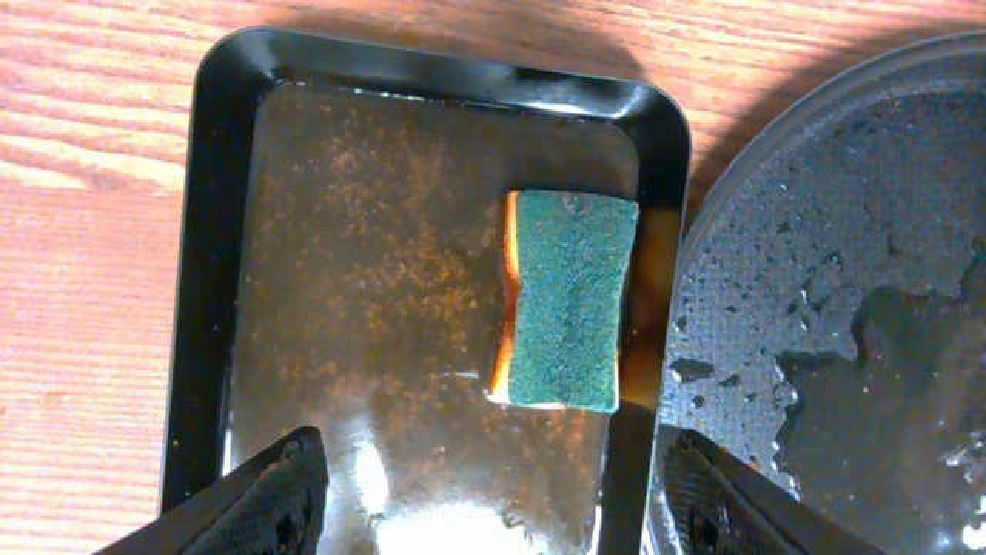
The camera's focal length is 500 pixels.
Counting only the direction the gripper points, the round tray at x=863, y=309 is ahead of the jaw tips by 14.2 cm.
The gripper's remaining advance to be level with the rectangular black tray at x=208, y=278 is 10.4 cm.
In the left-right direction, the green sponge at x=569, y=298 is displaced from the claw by 3.0 cm to the right.
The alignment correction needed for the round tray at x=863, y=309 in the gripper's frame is 18.1 cm to the right and 4.9 cm down.
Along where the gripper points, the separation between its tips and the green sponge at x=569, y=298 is 10.8 cm.
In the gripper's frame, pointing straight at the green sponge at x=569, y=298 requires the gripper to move down.
